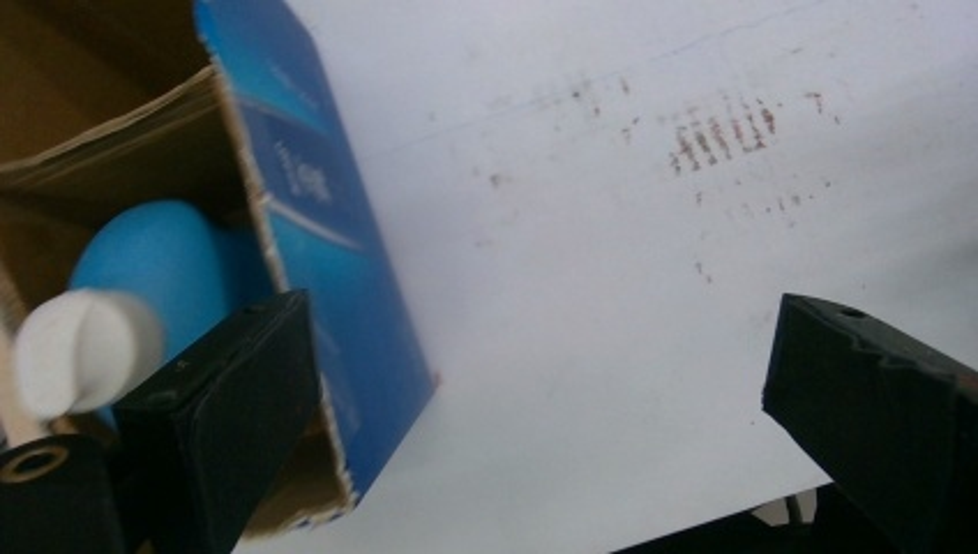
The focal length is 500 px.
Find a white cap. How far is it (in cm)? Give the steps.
Pixel: (91, 338)
Edge pixels: (76, 292), (100, 405)
Size in the image = sqrt((100 - 76)^2 + (405 - 292)^2) = 116 px
Real size ≈ 3.1 cm
Depth = focal length * real size / size in the image = 500 * 3.1 / 116 = 13.4 cm
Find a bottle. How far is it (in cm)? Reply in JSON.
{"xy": [171, 271], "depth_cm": 16.0}
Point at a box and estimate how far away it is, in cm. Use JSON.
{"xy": [153, 125], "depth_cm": 17.7}
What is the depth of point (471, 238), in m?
0.33
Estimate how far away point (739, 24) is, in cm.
32.0
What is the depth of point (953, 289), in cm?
32.2
